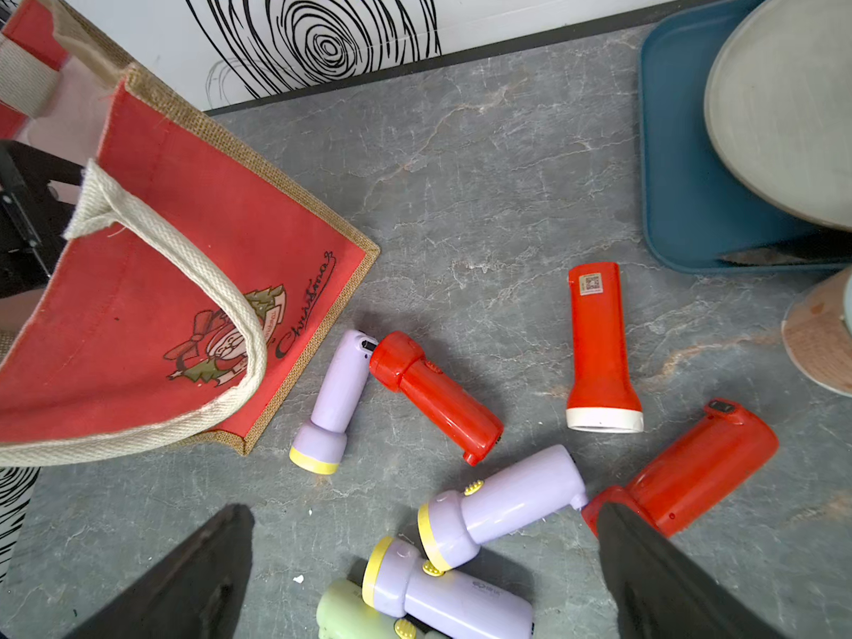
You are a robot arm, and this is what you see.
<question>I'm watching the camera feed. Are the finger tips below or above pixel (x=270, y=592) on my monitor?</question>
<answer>above</answer>
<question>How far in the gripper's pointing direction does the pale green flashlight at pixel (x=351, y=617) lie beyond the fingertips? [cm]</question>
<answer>8.7 centimetres</answer>
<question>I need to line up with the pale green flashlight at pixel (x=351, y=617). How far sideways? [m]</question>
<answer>left: 0.059 metres</answer>
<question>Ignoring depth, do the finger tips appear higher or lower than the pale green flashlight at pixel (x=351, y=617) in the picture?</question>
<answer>higher</answer>
